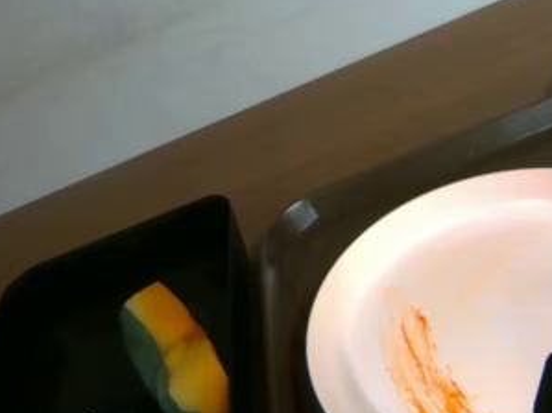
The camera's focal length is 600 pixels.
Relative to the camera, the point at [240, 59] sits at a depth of 0.60 m.
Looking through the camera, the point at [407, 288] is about 0.33 m away.
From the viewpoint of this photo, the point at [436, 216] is 0.35 m away.
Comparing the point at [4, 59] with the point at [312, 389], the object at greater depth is the point at [4, 59].
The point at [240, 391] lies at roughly 0.29 m from the camera.
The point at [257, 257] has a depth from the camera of 0.41 m.
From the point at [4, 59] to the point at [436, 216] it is 0.47 m.
